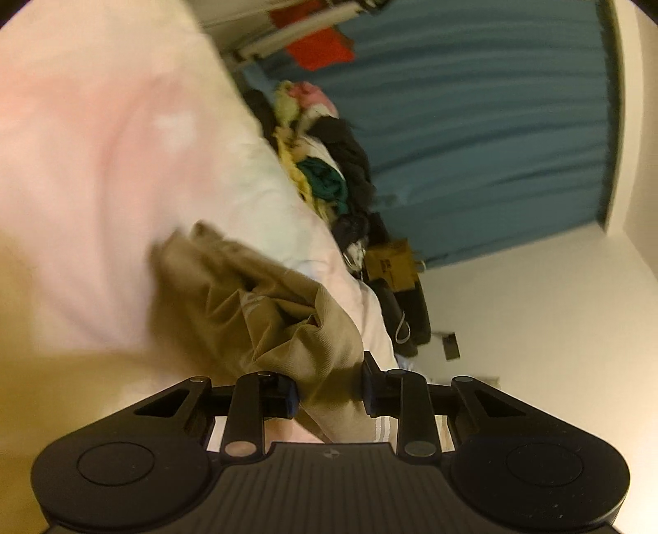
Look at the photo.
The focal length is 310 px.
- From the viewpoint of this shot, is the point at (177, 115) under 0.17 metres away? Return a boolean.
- False
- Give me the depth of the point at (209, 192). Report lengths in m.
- 0.342 metres from the camera.
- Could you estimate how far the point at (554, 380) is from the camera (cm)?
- Somewhere near 131.3 centimetres.
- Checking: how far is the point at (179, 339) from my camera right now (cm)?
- Looks like 23.8 centimetres.
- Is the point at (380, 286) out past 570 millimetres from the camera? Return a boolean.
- True
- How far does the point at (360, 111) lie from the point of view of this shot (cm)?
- About 132.7 centimetres from the camera.
